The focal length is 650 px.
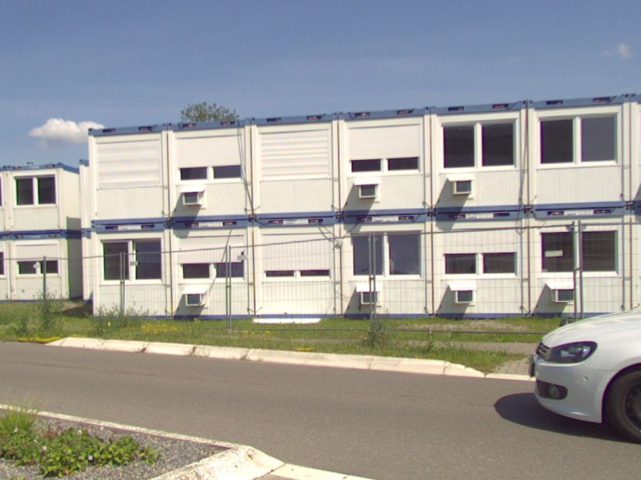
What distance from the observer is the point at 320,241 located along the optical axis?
1812 cm

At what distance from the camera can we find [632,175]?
17669 mm

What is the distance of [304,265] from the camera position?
18141 millimetres

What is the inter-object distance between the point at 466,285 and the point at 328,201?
14.0 ft

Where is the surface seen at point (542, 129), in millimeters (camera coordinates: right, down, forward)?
(5700, -2796, 17899)

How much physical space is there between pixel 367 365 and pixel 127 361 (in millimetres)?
3535

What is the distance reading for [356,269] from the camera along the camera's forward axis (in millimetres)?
18146

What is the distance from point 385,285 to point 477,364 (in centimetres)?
939

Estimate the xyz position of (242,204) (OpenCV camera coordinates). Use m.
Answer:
(-2.22, -0.97, 18.20)

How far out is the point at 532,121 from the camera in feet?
58.5

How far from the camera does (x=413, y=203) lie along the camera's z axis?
59.1 feet

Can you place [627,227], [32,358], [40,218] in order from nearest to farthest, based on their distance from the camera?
[32,358] < [627,227] < [40,218]

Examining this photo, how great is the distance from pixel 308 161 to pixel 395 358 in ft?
33.1

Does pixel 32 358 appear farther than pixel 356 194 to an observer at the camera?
No

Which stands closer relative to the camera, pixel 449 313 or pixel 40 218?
pixel 449 313

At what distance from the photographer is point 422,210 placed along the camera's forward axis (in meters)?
17.9

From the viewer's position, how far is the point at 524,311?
17.8 metres

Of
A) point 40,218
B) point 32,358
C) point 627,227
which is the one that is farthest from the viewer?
point 40,218

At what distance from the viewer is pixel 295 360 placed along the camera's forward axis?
9.41 meters

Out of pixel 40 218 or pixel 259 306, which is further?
pixel 40 218

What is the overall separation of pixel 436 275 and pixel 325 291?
9.85 ft

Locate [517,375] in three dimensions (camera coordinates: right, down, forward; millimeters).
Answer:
(2413, 1636, 8365)

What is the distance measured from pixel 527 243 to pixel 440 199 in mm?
2472
